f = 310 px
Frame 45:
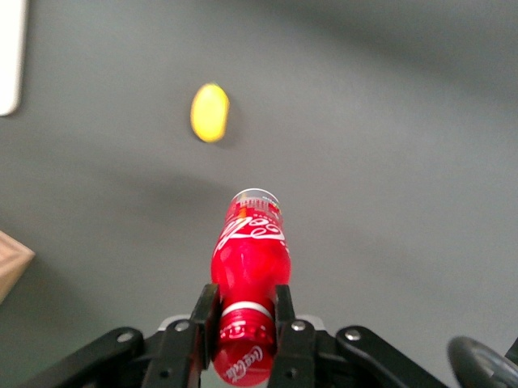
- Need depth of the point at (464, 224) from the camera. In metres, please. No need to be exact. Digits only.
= 0.55
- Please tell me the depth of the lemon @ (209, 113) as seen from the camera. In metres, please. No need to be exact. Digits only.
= 0.46
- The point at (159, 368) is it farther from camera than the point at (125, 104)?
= Nope.
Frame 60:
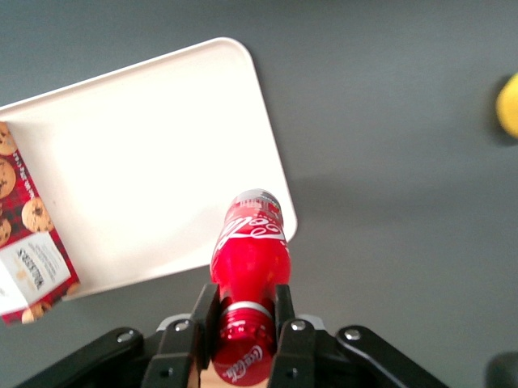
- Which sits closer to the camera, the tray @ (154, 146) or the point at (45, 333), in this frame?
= tray @ (154, 146)
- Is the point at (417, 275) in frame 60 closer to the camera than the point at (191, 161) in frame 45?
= Yep.
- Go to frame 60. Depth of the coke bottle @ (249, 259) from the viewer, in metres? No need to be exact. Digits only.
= 0.16
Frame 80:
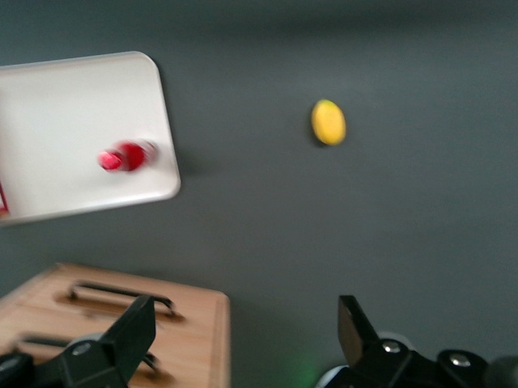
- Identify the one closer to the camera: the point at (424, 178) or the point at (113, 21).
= point at (113, 21)
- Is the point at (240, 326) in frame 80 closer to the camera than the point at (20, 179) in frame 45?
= Nope.
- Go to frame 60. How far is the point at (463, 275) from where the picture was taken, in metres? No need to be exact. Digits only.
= 0.42
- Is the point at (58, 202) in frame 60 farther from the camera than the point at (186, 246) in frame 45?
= Nope.
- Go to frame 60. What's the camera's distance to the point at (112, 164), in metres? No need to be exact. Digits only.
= 0.38
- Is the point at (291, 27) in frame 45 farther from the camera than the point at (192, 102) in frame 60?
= Yep.
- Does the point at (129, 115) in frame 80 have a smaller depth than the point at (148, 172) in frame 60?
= Nope.
